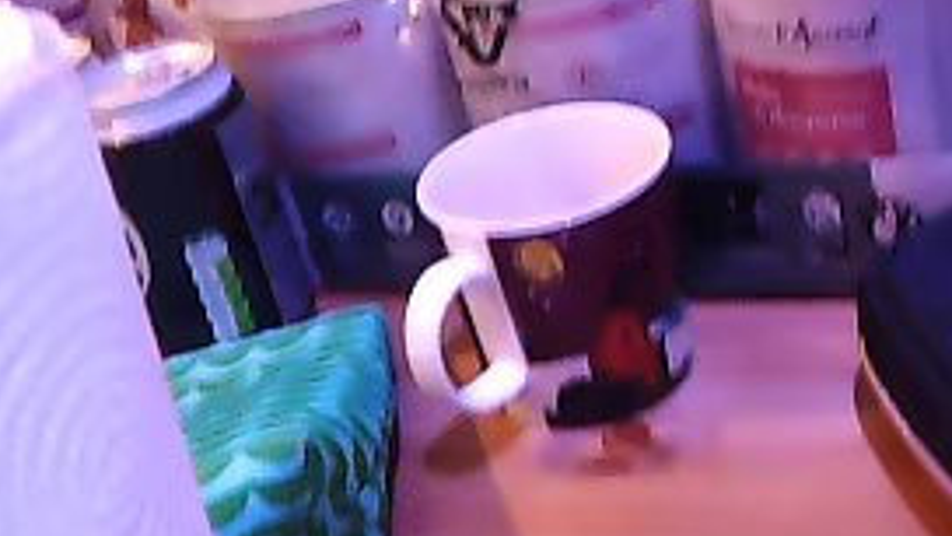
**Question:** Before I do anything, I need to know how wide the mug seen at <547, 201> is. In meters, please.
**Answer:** 0.080m.

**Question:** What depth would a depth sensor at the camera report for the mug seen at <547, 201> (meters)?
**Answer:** 0.496m.

